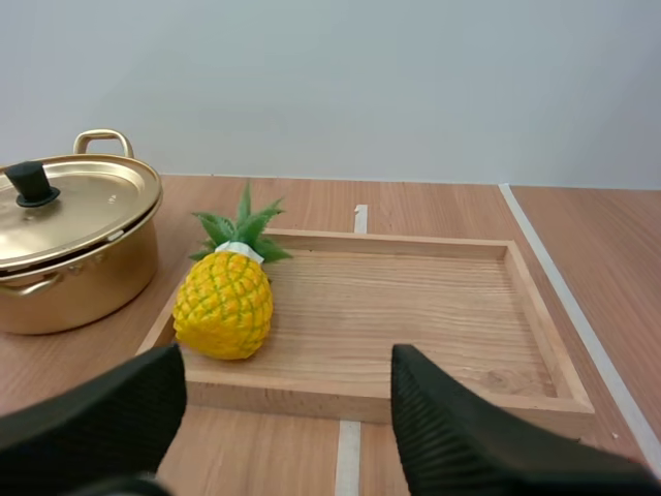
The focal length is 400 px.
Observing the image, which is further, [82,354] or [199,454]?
[82,354]

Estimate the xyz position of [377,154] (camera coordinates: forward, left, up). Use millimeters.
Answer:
(462, -51, 113)

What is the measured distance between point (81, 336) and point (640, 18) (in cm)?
54.4

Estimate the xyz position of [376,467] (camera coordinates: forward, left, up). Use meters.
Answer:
(0.210, -0.023, -0.114)

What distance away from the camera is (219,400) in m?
0.235

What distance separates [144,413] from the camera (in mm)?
94

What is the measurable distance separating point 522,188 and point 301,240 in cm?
28.0

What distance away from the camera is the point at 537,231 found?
38.9cm

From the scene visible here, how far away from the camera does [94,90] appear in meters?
0.447

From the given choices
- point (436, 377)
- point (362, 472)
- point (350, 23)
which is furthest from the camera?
point (350, 23)

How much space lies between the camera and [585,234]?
1.269ft

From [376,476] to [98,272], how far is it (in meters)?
0.219

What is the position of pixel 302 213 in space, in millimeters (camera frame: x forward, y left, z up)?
(424, 33, 41)

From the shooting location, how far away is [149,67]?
42.7 centimetres

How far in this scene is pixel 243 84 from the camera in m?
0.429

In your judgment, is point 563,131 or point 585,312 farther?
point 563,131

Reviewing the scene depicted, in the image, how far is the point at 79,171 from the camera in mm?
351

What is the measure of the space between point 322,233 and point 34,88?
0.388 m

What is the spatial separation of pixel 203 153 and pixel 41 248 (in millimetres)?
262

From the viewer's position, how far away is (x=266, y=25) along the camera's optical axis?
393mm

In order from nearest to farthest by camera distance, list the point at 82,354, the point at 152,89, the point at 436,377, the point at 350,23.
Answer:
the point at 436,377, the point at 82,354, the point at 350,23, the point at 152,89

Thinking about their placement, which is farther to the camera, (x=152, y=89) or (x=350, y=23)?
(x=152, y=89)

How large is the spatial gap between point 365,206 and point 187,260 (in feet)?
0.626
